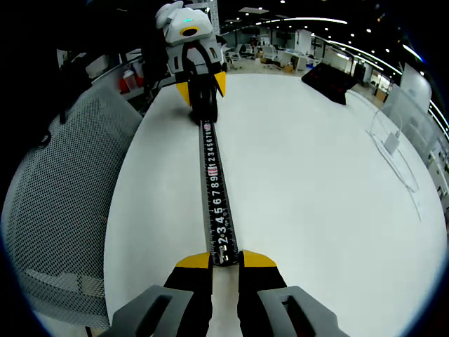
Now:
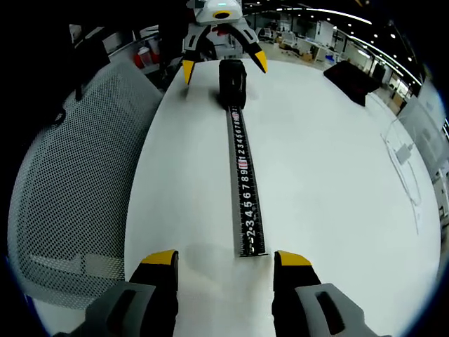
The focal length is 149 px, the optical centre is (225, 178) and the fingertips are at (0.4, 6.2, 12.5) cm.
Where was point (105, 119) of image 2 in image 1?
[88, 141]
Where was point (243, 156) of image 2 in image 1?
[213, 163]
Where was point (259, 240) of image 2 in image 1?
[232, 247]
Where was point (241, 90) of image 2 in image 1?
[211, 103]
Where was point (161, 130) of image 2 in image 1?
[139, 151]
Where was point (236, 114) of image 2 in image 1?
[208, 125]
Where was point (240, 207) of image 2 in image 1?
[209, 213]
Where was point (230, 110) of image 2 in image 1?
[202, 123]
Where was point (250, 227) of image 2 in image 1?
[221, 234]
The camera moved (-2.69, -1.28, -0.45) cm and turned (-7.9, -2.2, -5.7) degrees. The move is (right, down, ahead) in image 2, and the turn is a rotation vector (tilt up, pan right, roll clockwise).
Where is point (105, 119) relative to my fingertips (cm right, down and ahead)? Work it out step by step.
Same point in image 1: (88, 141)
Lens distortion: large, but it has little effect on this depth
With the camera's turn undone = (88, 141) rotated by (7.9, 2.2, 5.7) degrees = (97, 106)
Shift in y = 106 − 119 = -13 px
Pixels from centre = 106 − 178 = -72 px
Depth = (focal length × move down − pixels from centre × move ahead) ÷ shift = (149 × (-1.28) − (-72) × (-0.45)) ÷ (-13) = (-190.72 − 32.4) ÷ (-13) = -223.12 ÷ (-13) = 17.2 cm
Right of the camera ≈ -20.0 cm
Down from the camera ≈ -9.9 cm
From the fingertips = (right, down, depth) − fingertips = (-20.0, -9.9, 17.2) − (0.4, 6.2, 12.5) = (-20.4, -16.1, 4.7) cm
Between the fingers? no
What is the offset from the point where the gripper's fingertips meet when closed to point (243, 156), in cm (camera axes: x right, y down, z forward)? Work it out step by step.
Same point in image 1: (213, 163)
Lens distortion: small
With the camera's turn undone = (213, 163) rotated by (7.9, 2.2, 5.7) degrees = (221, 141)
Shift in x = 221 − 243 = -22 px
Pixels from centre = 221 − 225 = -4 px
Depth = (focal length × move right − pixels from centre × move ahead) ÷ shift = (149 × (-2.69) − (-4) × (-0.45)) ÷ (-22) = (-400.81 − 1.8) ÷ (-22) = -402.61 ÷ (-22) = 18.3 cm
Right of the camera = (x − centre x) × depth ÷ focal length = (243 − 225) × 18.3 ÷ 149 = 2.2 cm
Down from the camera = (y − centre y) × depth ÷ focal length = (156 − 178) × 18.3 ÷ 149 = -2.7 cm
From the fingertips = (right, down, depth) − fingertips = (2.2, -2.7, 18.3) − (0.4, 6.2, 12.5) = (1.8, -8.9, 5.8) cm
Between the fingers? no
